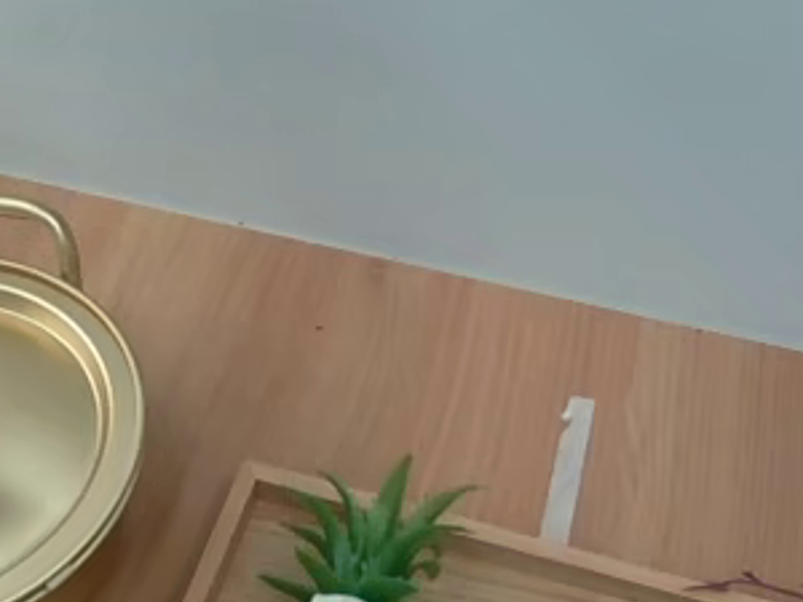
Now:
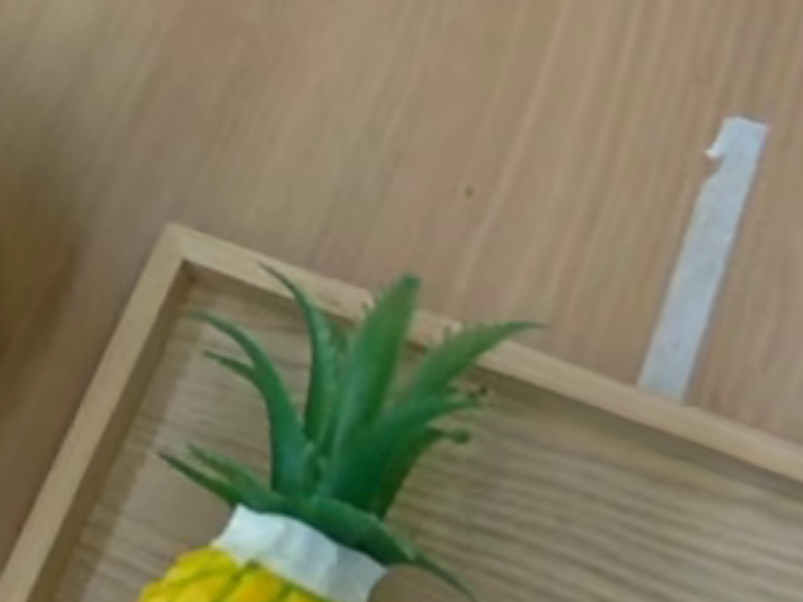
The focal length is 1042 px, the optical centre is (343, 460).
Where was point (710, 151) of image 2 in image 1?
[563, 416]
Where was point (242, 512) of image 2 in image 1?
[317, 596]
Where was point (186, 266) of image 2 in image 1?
[257, 483]
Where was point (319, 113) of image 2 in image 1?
[326, 402]
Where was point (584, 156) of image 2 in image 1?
[489, 421]
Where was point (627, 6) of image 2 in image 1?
[505, 339]
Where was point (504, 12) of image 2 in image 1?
[433, 344]
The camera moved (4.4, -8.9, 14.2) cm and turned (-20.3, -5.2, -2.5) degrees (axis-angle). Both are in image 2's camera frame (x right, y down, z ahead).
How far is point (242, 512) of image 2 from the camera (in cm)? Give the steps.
Same point in image 1: (317, 596)
Lens distortion: small
With the camera's turn undone = (317, 596) rotated by (20.3, 5.2, 2.5) degrees = (415, 223)
Disparity in y = 223 − 512 = -289 px
Pixels from centre = 223 − 460 = -237 px
Depth = (focal length × move down − pixels from centre × move ahead) / disparity = (1042 × (-8.9) − (-237) × 14.2) / (-289) = (-9273.8 − (-3365.4)) / (-289) = -5908.4 / (-289) = 20.4 cm
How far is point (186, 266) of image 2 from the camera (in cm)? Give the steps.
Same point in image 1: (257, 483)
Lens distortion: small
With the camera's turn undone = (257, 483) rotated by (20.3, 5.2, 2.5) degrees = (358, 99)
Disparity in x = 358 − 186 = 172 px
Pixels from centre = 358 − 343 = 15 px
Depth = (focal length × move right − pixels from centre × move ahead) / disparity = (1042 × 4.4 − 15 × 14.2) / 172 = (4584.8 − 213) / 172 = 4371.8 / 172 = 25.4 cm
